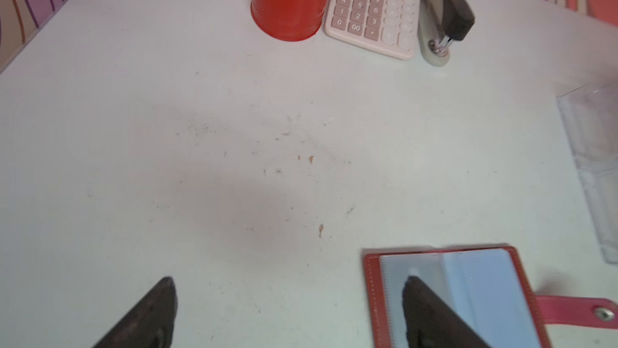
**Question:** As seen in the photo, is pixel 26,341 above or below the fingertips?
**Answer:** below

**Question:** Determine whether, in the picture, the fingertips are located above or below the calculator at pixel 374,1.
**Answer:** below

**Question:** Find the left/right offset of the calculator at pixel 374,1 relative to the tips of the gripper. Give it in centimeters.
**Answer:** right 11.1 cm

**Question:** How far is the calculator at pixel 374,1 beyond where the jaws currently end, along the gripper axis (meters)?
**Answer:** 0.332 m

